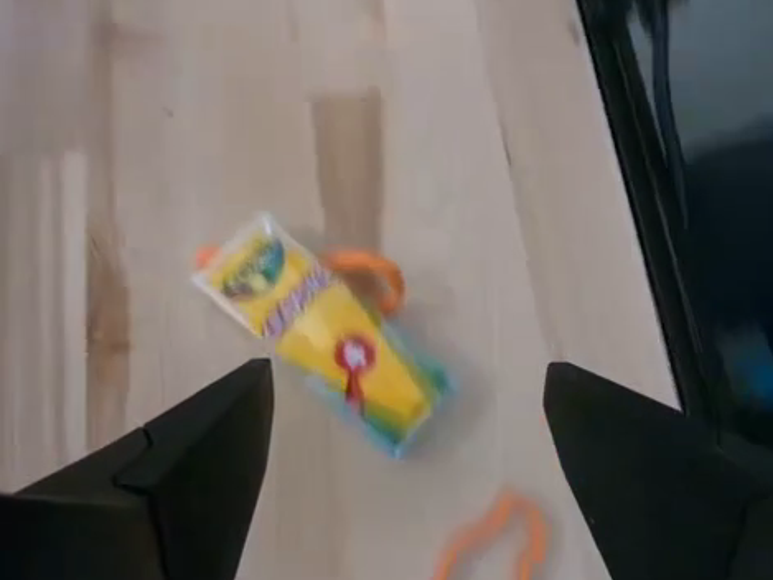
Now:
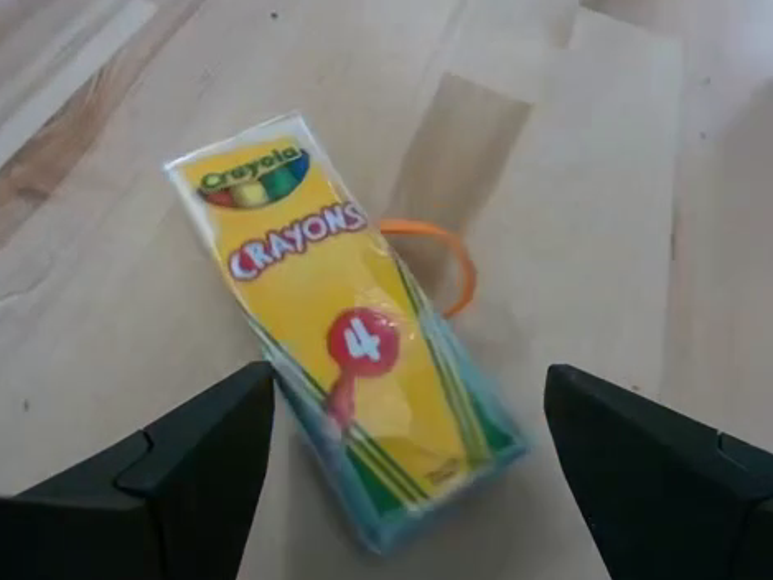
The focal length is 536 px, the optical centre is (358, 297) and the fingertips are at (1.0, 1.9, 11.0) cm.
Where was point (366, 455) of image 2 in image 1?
[377, 415]
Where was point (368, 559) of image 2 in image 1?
[394, 463]
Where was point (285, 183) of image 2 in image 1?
[275, 268]
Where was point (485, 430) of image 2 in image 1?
[432, 382]
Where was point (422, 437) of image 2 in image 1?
[401, 397]
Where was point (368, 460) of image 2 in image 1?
[379, 417]
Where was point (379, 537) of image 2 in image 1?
[395, 454]
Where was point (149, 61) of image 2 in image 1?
[113, 207]
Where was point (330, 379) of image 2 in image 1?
[344, 382]
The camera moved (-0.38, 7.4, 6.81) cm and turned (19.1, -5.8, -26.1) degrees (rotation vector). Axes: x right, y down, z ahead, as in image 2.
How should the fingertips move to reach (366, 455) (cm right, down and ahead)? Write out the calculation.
Same point in image 1: (377, 415)
Lens distortion: small
With the camera's turn undone = (377, 415) rotated by (-19.1, 5.8, 26.1) degrees = (330, 629)
Disparity in y = 629 - 455 = 174 px
Pixels from centre = 629 - 297 = 332 px
Depth = (focal length × move down - pixels from centre × move ahead) / disparity = (536 × 7.4 - 332 × 6.81) / 174 = (3966.4 - 2260.92) / 174 = 1705.48 / 174 = 9.8 cm
Right of the camera = (x - centre x) × depth / focal length = (366 - 358) × 9.8 / 536 = 0.1 cm
Down from the camera = (y - centre y) × depth / focal length = (455 - 297) × 9.8 / 536 = 2.9 cm
From the fingertips = (right, down, depth) - fingertips = (0.1, 2.9, 9.8) - (1.0, 1.9, 11.0) = (-0.9, 1.0, -1.2) cm
Between the fingers? yes
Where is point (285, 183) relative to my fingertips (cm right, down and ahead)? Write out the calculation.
Same point in image 1: (275, 268)
Lens distortion: small
With the camera's turn undone = (275, 268) rotated by (-19.1, 5.8, 26.1) degrees = (308, 421)
Disparity in y = 421 - 183 = 238 px
Pixels from centre = 421 - 297 = 124 px
Depth = (focal length × move down - pixels from centre × move ahead) / disparity = (536 × 7.4 - 124 × 6.81) / 238 = (3966.4 - 844.44) / 238 = 3121.96 / 238 = 13.1 cm
Right of the camera = (x - centre x) × depth / focal length = (285 - 358) × 13.1 / 536 = -1.8 cm
Down from the camera = (y - centre y) × depth / focal length = (183 - 297) × 13.1 / 536 = -2.8 cm
From the fingertips = (right, down, depth) - fingertips = (-1.8, -2.8, 13.1) - (1.0, 1.9, 11.0) = (-2.8, -4.7, 2.1) cm
Between the fingers? no
